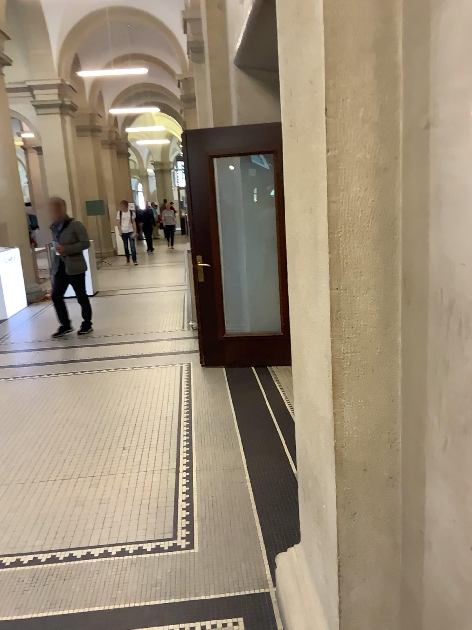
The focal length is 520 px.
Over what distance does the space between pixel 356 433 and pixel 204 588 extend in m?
1.26

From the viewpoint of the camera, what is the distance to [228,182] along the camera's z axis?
4910 millimetres

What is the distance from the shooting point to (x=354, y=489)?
136 cm

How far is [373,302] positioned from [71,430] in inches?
119

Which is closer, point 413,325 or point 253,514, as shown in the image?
point 413,325

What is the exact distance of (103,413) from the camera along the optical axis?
13.2ft

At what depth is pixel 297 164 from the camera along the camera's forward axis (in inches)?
58.2

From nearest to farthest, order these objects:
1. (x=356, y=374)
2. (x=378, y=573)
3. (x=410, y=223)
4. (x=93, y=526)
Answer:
(x=410, y=223) < (x=356, y=374) < (x=378, y=573) < (x=93, y=526)

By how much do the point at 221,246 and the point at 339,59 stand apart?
381 centimetres

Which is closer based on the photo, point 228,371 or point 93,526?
point 93,526

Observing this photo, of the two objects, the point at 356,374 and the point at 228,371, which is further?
the point at 228,371

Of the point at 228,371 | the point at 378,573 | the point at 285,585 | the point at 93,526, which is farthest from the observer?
the point at 228,371

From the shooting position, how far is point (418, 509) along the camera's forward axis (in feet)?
4.13

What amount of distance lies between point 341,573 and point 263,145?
3.78 m

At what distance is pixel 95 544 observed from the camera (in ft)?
8.11

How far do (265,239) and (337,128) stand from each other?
3.69 metres

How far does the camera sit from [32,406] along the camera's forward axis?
427 cm

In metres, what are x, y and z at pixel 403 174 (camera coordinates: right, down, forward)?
(0.37, -0.31, 1.17)

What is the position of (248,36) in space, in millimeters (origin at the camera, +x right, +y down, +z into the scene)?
(81, -1970, 3740)

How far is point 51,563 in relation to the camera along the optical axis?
2.36 metres

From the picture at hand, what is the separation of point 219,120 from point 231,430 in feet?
9.44

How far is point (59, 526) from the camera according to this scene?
2.62 metres

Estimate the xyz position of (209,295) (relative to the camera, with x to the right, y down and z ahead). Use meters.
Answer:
(-0.26, -0.17, 4.89)
